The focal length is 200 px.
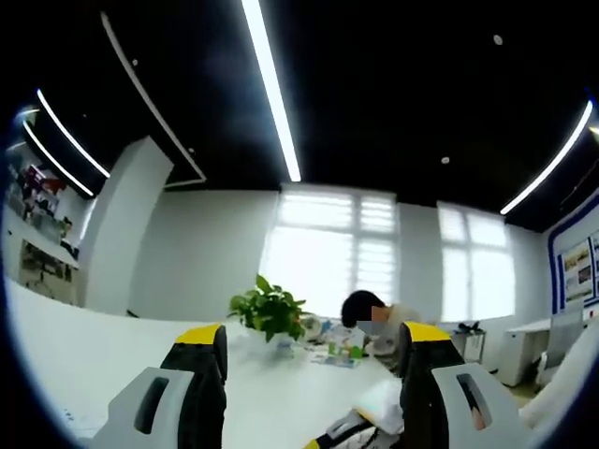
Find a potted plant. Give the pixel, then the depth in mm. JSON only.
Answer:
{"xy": [269, 313], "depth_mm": 784}

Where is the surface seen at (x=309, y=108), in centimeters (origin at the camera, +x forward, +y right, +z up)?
(187.2, -0.3, 141.4)

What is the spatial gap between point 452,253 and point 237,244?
9.861 ft

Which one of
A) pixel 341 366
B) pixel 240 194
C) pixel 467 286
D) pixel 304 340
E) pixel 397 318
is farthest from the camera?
pixel 240 194

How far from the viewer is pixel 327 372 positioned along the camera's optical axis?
2.165ft

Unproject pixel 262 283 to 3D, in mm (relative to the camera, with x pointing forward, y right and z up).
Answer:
(915, -225, -226)

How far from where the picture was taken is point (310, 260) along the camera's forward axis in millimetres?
2462

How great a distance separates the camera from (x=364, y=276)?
2342mm

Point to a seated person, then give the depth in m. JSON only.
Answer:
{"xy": [370, 323], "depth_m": 1.040}

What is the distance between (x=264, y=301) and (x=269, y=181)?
246.6 cm

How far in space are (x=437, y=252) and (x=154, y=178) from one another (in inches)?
160.72

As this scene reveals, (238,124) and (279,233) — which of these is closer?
(238,124)

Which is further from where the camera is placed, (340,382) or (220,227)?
(220,227)

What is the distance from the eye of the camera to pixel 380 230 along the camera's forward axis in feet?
8.39

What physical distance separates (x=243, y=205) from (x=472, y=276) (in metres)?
3.54

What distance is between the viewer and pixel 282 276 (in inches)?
94.69

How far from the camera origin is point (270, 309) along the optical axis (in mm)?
802

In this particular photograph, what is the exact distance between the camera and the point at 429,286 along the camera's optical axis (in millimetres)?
2152

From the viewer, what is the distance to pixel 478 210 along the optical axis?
246.8cm
